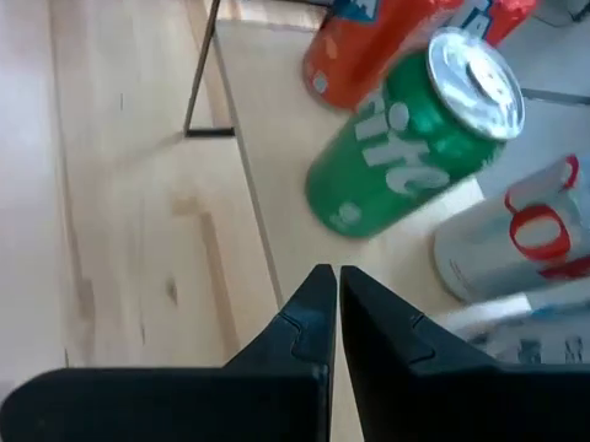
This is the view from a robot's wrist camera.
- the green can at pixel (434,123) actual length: 129 mm
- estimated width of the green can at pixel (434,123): 56 mm
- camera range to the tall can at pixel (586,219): 187 mm
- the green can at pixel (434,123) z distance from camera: 164 mm
